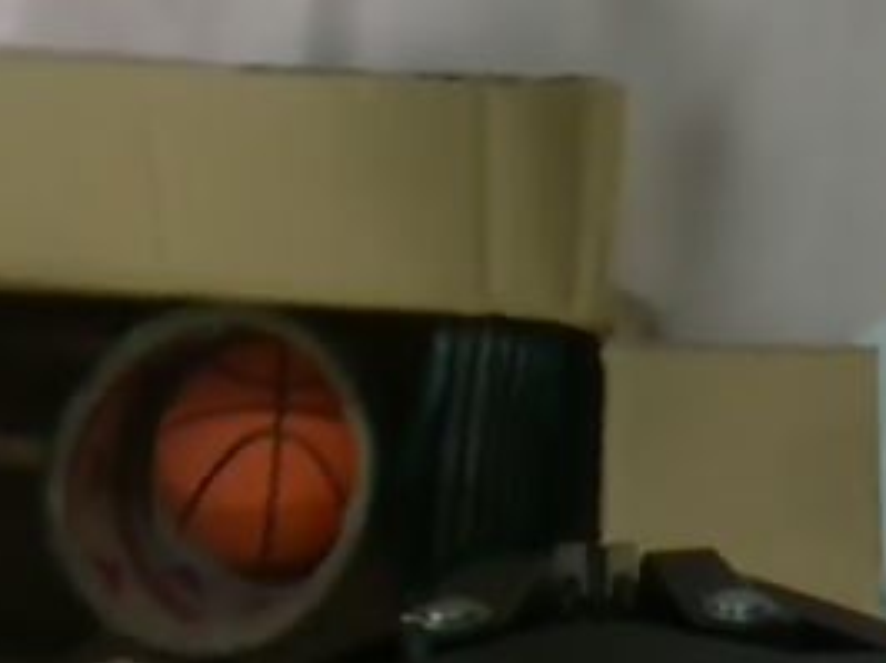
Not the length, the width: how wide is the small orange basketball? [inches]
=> The small orange basketball measures 2.2 in across.
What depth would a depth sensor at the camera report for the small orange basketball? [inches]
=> The distance from the camera to the small orange basketball is 15.2 in.
